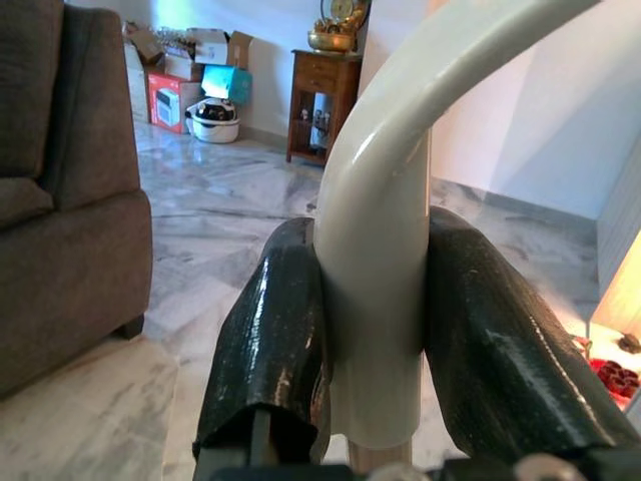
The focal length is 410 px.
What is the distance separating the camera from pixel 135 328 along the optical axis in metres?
1.171

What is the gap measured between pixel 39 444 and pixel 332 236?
3.642 feet

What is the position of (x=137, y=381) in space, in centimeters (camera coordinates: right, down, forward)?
(-48.2, 38.4, 105.8)

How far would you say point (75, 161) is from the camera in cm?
83.6

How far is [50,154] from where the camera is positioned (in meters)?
0.823

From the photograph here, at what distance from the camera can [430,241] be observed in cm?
7.3

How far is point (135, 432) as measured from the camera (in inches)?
36.39

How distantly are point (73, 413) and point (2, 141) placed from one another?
62.5 centimetres

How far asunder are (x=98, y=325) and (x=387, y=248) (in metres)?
1.115

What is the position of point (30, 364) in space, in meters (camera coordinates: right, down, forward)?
(-0.635, 0.282, 0.881)

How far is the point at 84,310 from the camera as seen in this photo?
935mm

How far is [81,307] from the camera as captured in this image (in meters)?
0.924

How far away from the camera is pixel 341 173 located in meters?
0.066

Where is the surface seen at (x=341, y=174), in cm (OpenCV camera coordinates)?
(0.3, -1.0, 6.6)

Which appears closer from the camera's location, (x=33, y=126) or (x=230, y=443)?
(x=230, y=443)

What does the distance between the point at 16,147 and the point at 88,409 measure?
616mm

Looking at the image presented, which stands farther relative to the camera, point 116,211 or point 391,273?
point 116,211

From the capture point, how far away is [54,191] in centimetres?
82.8

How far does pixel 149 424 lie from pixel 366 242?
1068 mm

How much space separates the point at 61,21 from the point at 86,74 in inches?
4.18

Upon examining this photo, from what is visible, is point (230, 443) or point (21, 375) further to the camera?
point (21, 375)
